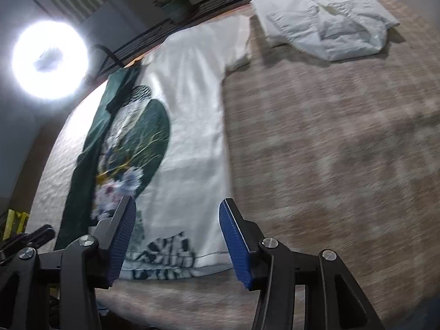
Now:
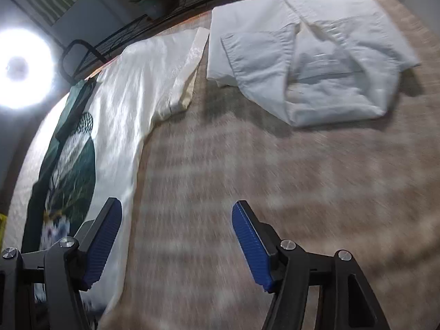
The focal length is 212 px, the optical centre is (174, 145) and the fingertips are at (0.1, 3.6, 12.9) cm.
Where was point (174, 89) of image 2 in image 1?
[236, 51]
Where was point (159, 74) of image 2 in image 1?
[215, 46]
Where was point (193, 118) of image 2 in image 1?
[258, 65]
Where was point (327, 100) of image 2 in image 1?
[346, 45]
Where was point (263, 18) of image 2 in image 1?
[292, 4]
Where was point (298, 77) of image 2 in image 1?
[325, 36]
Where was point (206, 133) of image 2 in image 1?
[272, 72]
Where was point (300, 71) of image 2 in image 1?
[325, 32]
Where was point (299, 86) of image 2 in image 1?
[326, 41]
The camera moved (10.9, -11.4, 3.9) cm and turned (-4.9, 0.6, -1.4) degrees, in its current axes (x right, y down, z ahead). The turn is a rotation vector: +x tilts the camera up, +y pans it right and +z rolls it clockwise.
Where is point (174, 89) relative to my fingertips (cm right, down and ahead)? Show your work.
In image 1: (236, 51)
Lens distortion: too large to triangulate
Depth ≈ 27.7 cm
Right of the camera ≈ 0.1 cm
Down from the camera ≈ -7.5 cm
Offset = (right, down, depth) − fingertips = (0.1, -7.5, 27.7) − (0.1, 3.6, 12.9) = (0.0, -11.1, 14.8) cm
If I closed now, would that point be between the fingertips? no
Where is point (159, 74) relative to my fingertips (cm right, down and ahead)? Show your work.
In image 1: (215, 46)
Lens distortion: too large to triangulate
Depth ≈ 33.5 cm
Right of the camera ≈ -2.4 cm
Down from the camera ≈ -11.7 cm
Offset = (right, down, depth) − fingertips = (-2.4, -11.7, 33.5) − (0.1, 3.6, 12.9) = (-2.5, -15.3, 20.6) cm
If I closed now, would that point be between the fingertips? no
